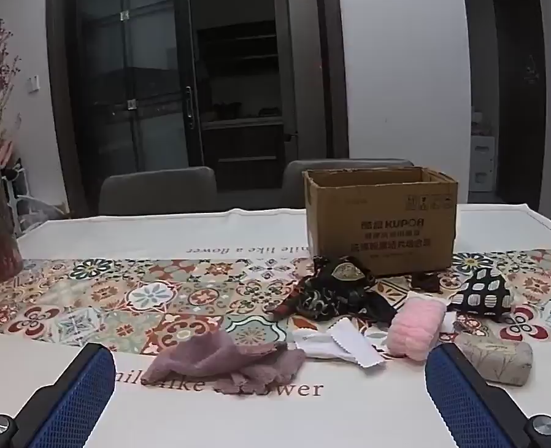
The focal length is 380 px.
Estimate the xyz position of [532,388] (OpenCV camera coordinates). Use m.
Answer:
(0.283, 0.176, 0.314)

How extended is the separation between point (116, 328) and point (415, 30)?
1.634 meters

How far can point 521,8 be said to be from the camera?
2.390m

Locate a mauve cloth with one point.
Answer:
(229, 360)

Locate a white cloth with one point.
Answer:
[342,350]

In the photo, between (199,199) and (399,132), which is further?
(399,132)

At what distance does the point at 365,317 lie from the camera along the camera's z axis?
1.601 feet

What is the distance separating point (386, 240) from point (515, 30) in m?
3.426

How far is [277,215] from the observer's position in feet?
3.053

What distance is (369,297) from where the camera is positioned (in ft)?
1.678

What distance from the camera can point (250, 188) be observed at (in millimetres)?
3822

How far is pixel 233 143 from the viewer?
12.210 feet

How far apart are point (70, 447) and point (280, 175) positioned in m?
3.701

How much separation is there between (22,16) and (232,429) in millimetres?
2406

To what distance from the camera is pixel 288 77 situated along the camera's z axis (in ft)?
6.091

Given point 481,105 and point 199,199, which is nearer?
point 199,199

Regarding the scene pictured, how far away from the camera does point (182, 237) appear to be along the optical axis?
838mm

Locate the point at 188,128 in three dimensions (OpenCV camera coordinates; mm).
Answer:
(-437, -485, 1836)
